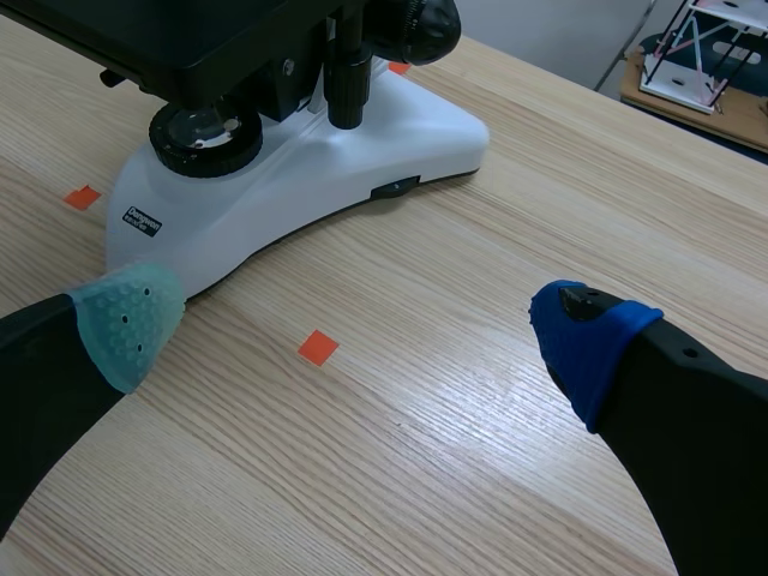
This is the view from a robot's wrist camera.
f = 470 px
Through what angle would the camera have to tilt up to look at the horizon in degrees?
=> About 59°.
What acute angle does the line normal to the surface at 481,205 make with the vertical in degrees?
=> About 0°.
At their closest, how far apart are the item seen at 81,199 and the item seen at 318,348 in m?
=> About 0.197 m.
